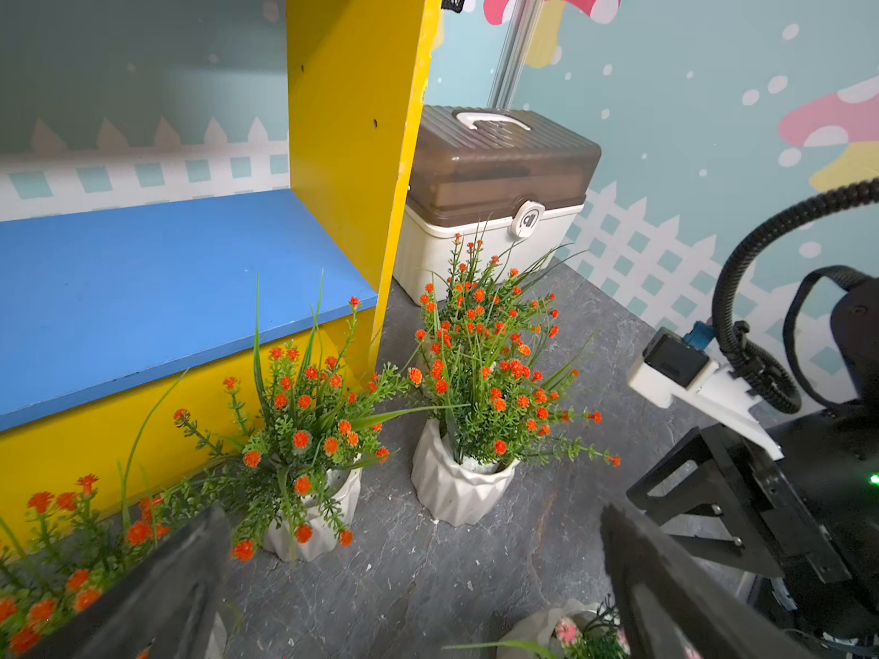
The orange-blossom plant at (494, 415) on the left side of the tool? -> no
How far ahead of the fingertips is the blue board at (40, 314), measured along the gripper's pointing direction? -> 163 mm
Is the white pot at (457, 492) positioned to the left or right of the gripper in this frame? -> right
The orange-blossom plant at (494, 415) — how far ahead of the fingertips along the approach axis? -> 141 mm
